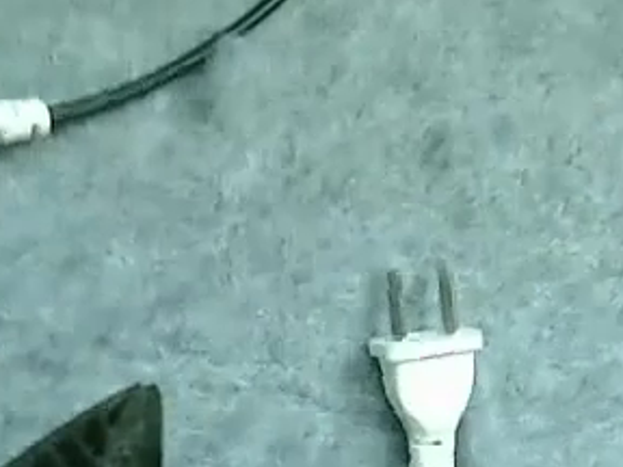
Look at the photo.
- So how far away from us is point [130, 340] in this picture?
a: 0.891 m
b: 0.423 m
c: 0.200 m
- c
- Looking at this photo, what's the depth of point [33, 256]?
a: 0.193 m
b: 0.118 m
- a
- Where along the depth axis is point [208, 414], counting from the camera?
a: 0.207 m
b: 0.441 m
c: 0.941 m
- a
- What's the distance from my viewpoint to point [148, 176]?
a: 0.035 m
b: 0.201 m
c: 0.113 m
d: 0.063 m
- b
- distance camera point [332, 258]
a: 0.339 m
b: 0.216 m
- b
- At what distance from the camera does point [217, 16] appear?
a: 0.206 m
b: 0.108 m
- a
